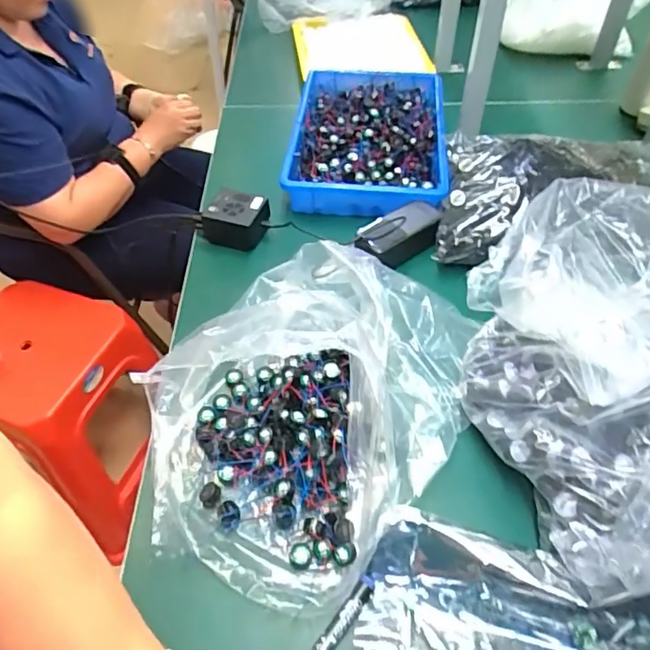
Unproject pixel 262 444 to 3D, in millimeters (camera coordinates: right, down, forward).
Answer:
(-63, 119, 559)

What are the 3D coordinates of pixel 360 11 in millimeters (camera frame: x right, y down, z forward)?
(82, -728, 1296)

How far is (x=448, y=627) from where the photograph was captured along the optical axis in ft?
1.554

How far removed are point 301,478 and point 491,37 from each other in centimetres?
75.0

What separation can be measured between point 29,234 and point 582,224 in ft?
3.113

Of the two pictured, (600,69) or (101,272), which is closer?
(101,272)

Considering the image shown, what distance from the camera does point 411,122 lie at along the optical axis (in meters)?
0.945

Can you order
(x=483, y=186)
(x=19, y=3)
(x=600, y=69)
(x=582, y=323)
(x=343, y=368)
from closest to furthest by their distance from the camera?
(x=582, y=323) < (x=343, y=368) < (x=483, y=186) < (x=19, y=3) < (x=600, y=69)

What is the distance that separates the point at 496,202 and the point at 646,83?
21.08 inches

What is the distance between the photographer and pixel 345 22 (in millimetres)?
1328

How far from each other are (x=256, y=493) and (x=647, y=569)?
34.3 centimetres

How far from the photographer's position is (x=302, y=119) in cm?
102.8

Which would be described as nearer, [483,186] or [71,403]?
[483,186]

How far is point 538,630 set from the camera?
1.524 feet

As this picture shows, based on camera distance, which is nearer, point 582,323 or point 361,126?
point 582,323

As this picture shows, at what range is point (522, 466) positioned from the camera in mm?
526

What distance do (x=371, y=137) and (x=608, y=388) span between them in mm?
620

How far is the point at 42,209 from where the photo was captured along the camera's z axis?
0.942m

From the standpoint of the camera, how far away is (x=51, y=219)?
0.943m

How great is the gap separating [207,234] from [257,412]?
34.1cm

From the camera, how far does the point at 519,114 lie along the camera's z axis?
1118 mm

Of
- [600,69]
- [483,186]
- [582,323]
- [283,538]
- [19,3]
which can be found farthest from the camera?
[600,69]

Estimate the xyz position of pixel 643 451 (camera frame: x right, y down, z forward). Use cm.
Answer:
(26.9, 10.7, 47.2)
